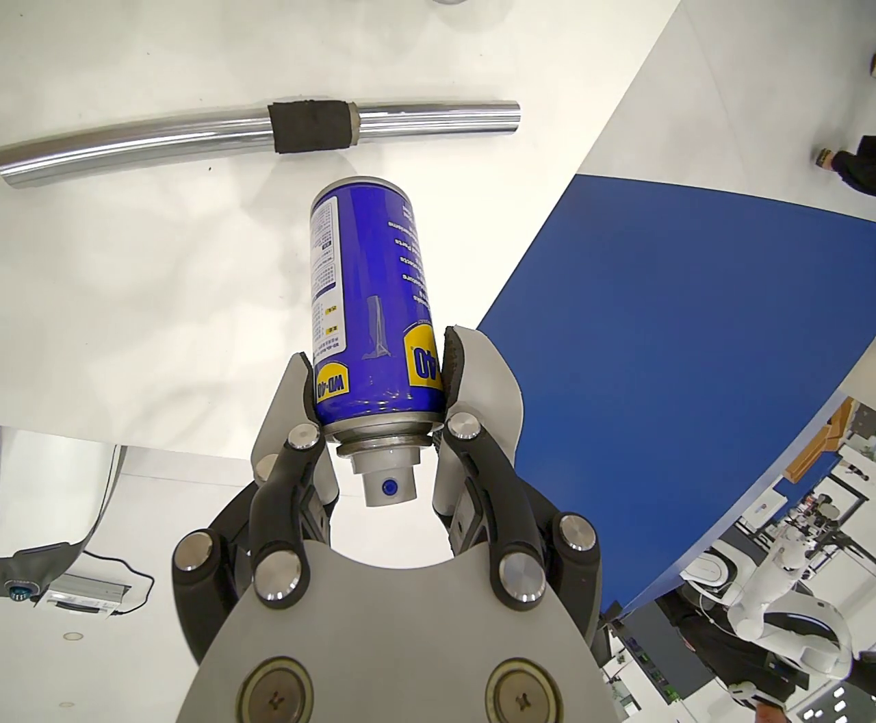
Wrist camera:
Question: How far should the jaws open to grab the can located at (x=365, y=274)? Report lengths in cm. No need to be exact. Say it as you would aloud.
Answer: four centimetres

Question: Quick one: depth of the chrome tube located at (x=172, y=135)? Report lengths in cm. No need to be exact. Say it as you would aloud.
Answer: thirteen centimetres

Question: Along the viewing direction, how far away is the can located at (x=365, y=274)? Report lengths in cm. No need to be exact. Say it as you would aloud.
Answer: eleven centimetres

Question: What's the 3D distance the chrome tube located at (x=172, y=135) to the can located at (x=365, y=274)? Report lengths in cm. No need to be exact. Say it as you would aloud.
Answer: ten centimetres

